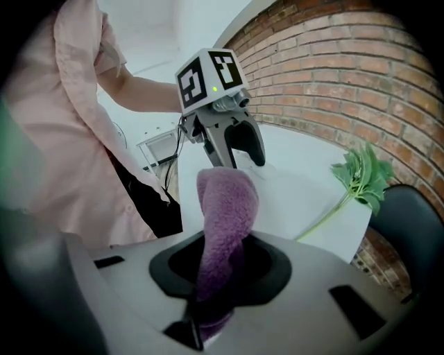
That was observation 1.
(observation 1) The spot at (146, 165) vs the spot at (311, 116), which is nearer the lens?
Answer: spot at (311, 116)
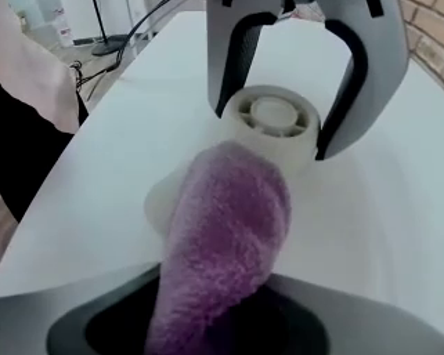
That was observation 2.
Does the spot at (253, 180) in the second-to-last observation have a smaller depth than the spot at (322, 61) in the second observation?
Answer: Yes.
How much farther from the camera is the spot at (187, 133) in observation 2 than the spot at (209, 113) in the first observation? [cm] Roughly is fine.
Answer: 6
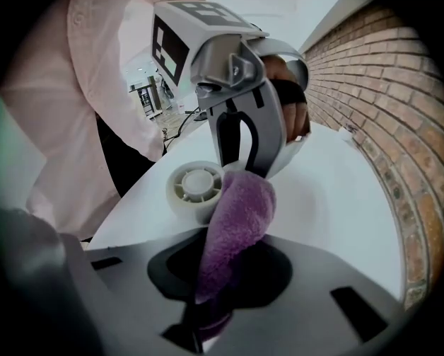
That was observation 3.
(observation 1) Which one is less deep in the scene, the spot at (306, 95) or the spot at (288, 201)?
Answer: spot at (288, 201)
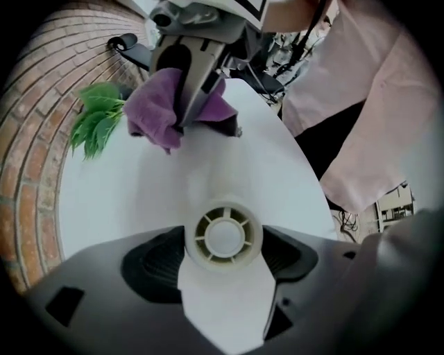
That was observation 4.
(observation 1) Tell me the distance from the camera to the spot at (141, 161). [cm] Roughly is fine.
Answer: 213
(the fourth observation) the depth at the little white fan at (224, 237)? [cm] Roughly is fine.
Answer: 7
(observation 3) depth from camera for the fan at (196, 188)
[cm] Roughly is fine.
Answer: 11
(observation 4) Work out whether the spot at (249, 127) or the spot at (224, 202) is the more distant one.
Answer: spot at (249, 127)
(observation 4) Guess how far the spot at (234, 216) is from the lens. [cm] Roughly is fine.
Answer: 8
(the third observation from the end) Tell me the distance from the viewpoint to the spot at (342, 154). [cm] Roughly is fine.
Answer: 19
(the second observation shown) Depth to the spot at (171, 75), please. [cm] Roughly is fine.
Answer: 25
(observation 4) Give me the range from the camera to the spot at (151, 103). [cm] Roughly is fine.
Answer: 7
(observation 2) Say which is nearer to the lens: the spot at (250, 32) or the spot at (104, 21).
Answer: spot at (250, 32)
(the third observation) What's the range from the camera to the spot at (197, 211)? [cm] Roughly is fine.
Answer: 10
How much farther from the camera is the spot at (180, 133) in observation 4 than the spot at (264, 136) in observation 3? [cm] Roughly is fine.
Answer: 5
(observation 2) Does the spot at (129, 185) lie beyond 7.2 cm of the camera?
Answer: Yes.
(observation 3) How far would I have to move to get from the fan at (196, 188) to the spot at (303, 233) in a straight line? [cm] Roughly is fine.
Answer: 14
